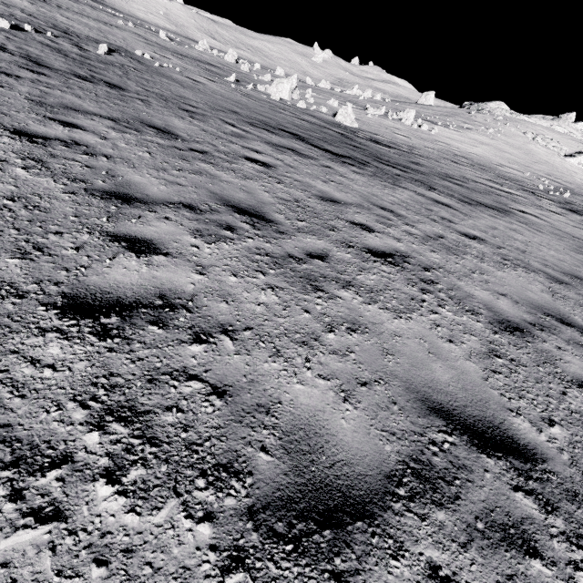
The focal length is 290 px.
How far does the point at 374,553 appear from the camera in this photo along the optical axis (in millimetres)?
1639

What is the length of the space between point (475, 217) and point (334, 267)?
8359 mm

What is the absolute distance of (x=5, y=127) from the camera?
4473 millimetres

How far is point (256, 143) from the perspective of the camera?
859 cm

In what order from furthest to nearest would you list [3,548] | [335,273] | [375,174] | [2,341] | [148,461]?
[375,174] → [335,273] → [2,341] → [148,461] → [3,548]

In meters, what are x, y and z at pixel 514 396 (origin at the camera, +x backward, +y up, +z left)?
(-3.08, -1.11, -2.35)

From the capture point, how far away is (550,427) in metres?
2.88

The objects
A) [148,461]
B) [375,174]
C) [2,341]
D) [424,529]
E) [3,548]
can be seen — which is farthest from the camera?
[375,174]

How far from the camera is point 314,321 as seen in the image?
10.1 ft

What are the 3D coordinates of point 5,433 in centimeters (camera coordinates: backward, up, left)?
(-156, -76, 154)

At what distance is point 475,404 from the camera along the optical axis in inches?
111

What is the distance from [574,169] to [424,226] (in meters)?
53.1

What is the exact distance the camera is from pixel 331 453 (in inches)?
79.2

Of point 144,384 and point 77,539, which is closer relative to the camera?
point 77,539

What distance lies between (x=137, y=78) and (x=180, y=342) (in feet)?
42.4

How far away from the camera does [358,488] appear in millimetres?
1884

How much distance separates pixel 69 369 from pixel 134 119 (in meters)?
7.01

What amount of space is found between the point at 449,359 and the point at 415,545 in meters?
1.98

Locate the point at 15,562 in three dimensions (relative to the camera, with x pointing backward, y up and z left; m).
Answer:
(-1.24, -1.15, 1.17)

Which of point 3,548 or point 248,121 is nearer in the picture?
point 3,548

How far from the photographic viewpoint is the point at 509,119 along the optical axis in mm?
50875

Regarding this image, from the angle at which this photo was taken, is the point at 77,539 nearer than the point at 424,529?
Yes

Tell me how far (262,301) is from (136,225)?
71.9 inches
